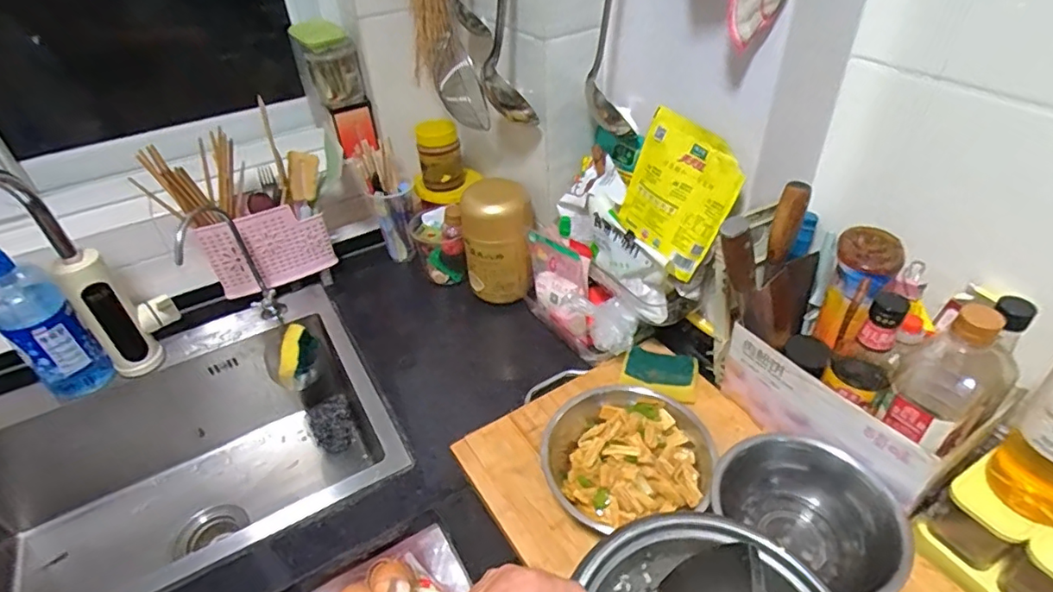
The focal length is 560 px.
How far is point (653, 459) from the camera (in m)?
0.620
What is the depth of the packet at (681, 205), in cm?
70.6
